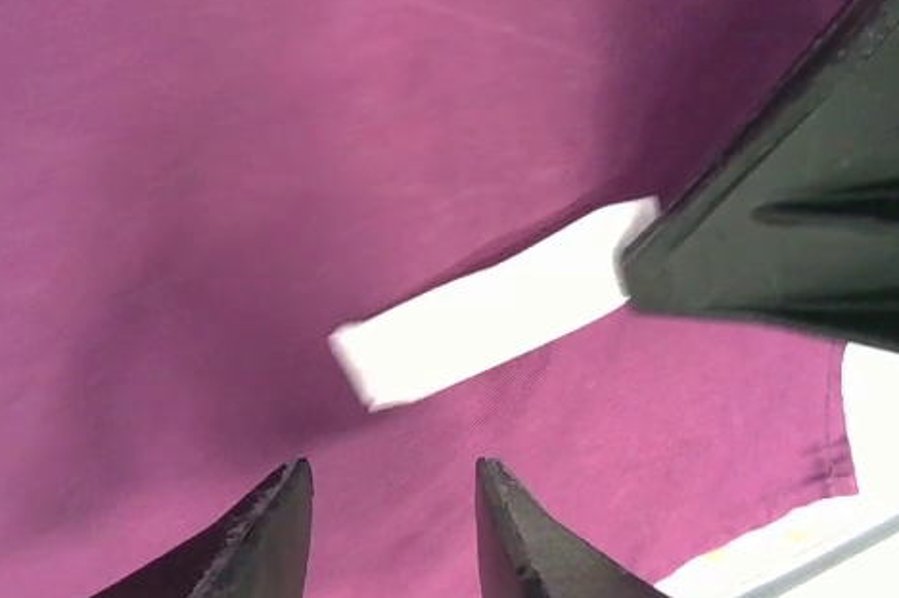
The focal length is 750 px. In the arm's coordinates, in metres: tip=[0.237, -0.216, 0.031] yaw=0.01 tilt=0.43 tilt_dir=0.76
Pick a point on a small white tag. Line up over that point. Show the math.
Small white tag: pixel (464, 328)
Going straight down, the gripper lands at: (370, 415)
Gap right in the image ≈ 0.021 m
Gap up in the image ≈ 0.019 m
Image right, in the arm's axes = (cos(yaw), sin(yaw)) = (cos(0.01), sin(0.01)) = (1.000, 0.010)
Image up, in the arm's axes = (-sin(yaw), cos(yaw)) = (-0.010, 1.000)
Move = gap right · image right + gap up · image up = 0.021 · (1.000, 0.010) + 0.019 · (-0.010, 1.000) = (0.021, 0.019) m
New position = tip + move = (0.237, -0.216) + (0.021, 0.019) = (0.258, -0.197) m
Length of the move = √(0.021² + 0.019²) = 0.028 m
Lined up before the move (within 0.02 m)? 0.028 ≥ 0.02, so no
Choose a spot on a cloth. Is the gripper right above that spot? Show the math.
Cloth: pixel (148, 133)
Going straight down, the gripper lands at: (370, 415)
Gap right in the image ≈ -0.034 m
Gap up in the image ≈ 0.065 m
Image right, in the arm's axes = (cos(yaw), sin(yaw)) = (cos(0.01), sin(0.01)) = (1.000, 0.010)
Image up, in the arm's axes = (-sin(yaw), cos(yaw)) = (-0.010, 1.000)
Move = gap right · image right + gap up · image up = -0.034 · (1.000, 0.010) + 0.065 · (-0.010, 1.000) = (-0.035, 0.065) m
New position = tip + move = (0.237, -0.216) + (-0.035, 0.065) = (0.202, -0.151) m
Length of the move = √((-0.035)² + 0.065²) = 0.074 m
Lined up (within 0.02 m)? 0.074 ≥ 0.02, so no
